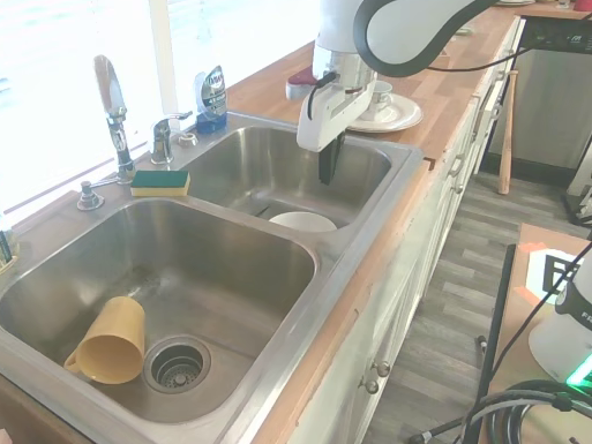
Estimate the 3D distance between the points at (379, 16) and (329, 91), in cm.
14.5
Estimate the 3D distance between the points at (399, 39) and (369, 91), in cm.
26.0
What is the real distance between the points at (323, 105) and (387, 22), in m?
0.143
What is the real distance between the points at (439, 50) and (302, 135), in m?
0.203
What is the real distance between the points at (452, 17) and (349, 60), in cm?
16.3
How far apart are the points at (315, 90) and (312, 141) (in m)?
0.068
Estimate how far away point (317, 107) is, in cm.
59.7
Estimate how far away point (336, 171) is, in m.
0.747
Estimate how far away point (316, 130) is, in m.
0.608
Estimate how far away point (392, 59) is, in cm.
49.0
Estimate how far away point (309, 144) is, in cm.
62.3
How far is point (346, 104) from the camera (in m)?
0.667
